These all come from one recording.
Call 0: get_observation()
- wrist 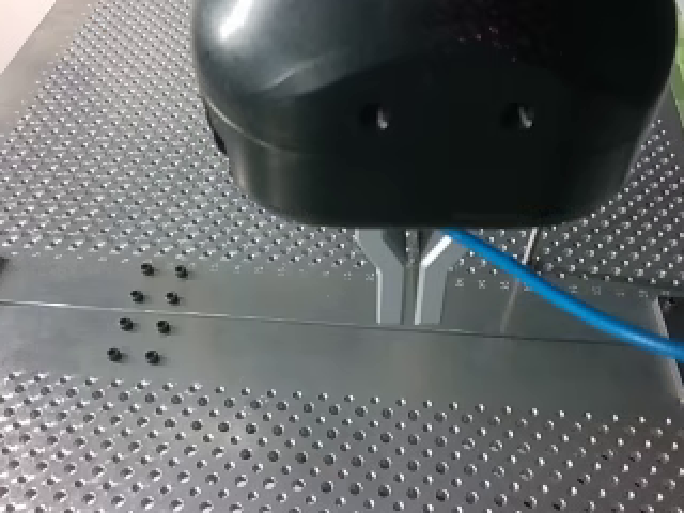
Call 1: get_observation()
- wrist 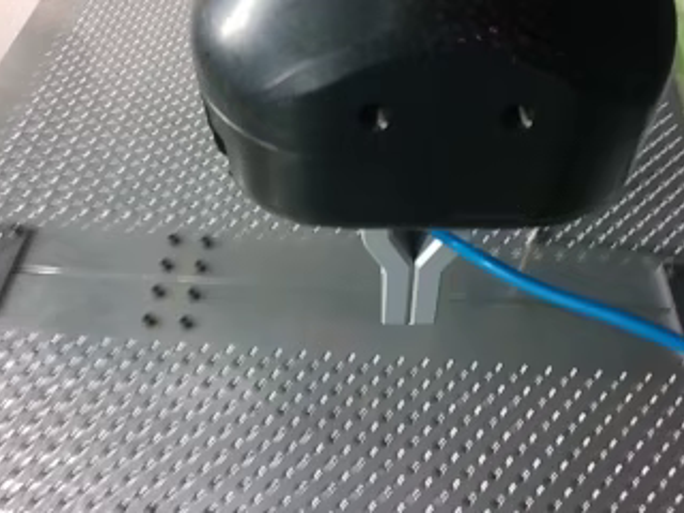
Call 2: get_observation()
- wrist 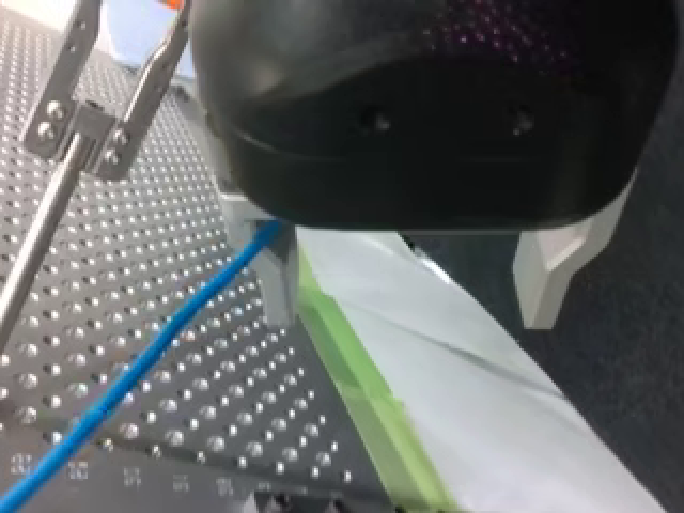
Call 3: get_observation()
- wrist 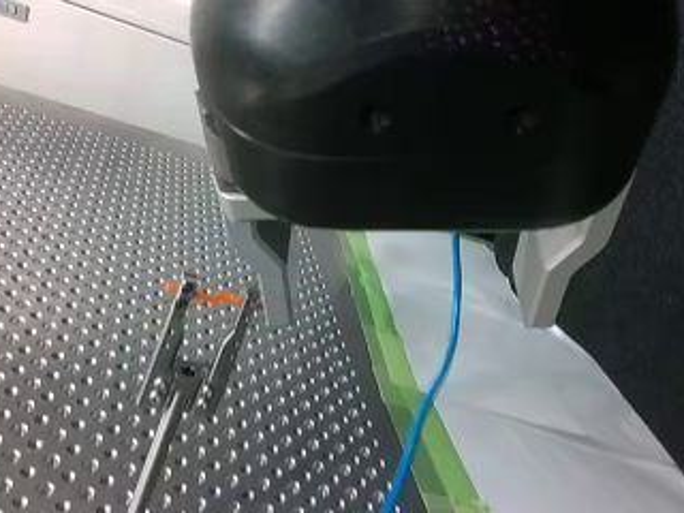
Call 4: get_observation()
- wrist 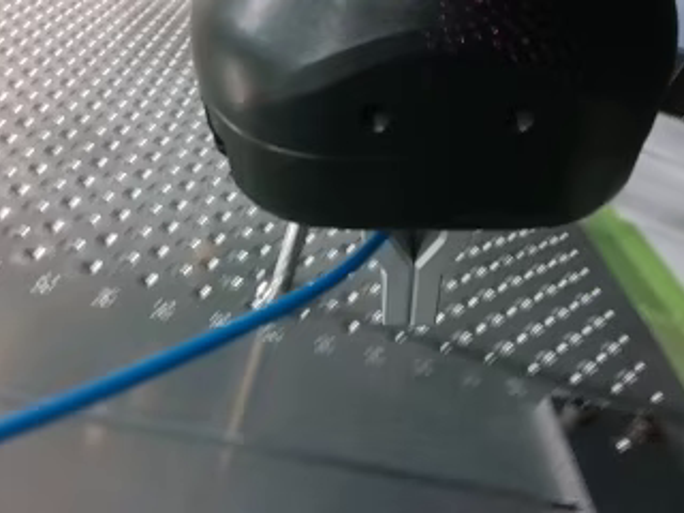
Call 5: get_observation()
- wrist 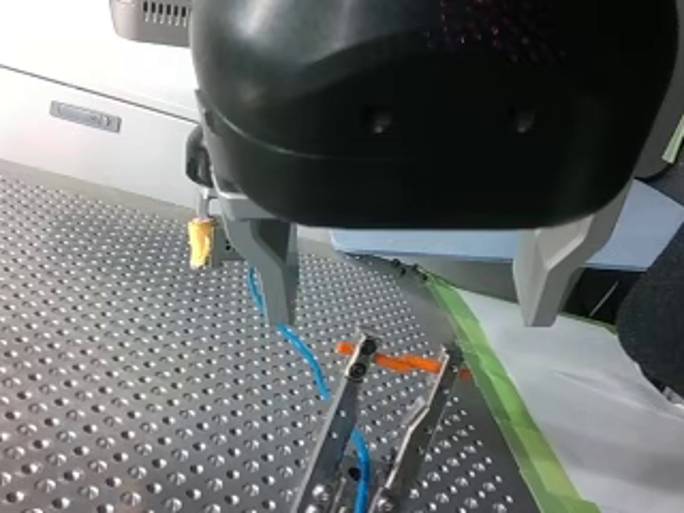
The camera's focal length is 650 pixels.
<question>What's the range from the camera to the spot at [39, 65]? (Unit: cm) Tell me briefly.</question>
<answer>Depth: 113.3 cm.</answer>
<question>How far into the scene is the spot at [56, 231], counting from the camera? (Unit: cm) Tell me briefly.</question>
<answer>Around 60.8 cm.</answer>
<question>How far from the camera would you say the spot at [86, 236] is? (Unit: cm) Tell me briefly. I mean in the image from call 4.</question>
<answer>Close to 25.9 cm.</answer>
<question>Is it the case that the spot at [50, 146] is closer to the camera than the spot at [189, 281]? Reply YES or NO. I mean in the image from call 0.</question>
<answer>NO</answer>
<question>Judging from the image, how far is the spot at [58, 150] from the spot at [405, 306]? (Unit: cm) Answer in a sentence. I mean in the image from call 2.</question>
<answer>That's roughly 43.5 cm.</answer>
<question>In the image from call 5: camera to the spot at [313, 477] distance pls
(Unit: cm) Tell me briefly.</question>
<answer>Roughly 17.8 cm.</answer>
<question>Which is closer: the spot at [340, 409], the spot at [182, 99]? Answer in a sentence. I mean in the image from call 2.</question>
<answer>It looks like the spot at [340, 409] is nearer.</answer>
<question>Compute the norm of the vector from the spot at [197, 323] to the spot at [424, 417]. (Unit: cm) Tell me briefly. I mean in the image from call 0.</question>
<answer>About 20.2 cm, straight-line.</answer>
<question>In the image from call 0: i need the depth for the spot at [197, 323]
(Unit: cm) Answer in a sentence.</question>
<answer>It's about 54.2 cm away.</answer>
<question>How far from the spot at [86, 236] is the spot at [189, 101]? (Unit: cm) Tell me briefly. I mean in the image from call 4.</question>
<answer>About 16.4 cm.</answer>
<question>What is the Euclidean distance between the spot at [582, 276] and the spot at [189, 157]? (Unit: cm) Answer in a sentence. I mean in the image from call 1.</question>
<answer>The distance is about 40.3 cm.</answer>
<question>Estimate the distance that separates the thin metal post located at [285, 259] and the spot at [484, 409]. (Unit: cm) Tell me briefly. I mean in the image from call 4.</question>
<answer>About 9.4 cm apart.</answer>
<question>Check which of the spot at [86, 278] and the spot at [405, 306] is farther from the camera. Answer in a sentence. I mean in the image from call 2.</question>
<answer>The spot at [405, 306] lies farther out.</answer>
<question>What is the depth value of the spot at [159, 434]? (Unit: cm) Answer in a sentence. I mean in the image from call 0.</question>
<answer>Its depth is about 47.4 cm.</answer>
